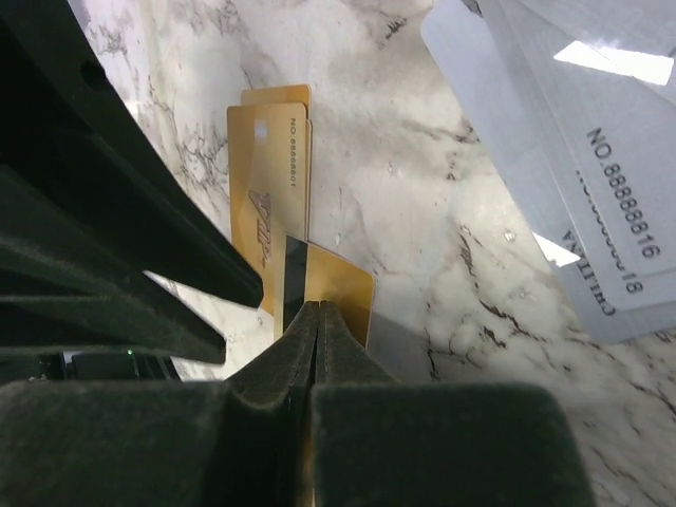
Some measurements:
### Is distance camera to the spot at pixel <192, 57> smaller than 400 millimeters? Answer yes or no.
yes

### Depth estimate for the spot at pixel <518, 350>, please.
Depth: 9.7 centimeters.

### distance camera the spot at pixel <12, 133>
Approximately 12.0 centimeters.

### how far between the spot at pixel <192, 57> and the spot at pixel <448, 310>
Somewhere around 19.8 centimeters.

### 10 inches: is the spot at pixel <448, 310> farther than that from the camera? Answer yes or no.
no

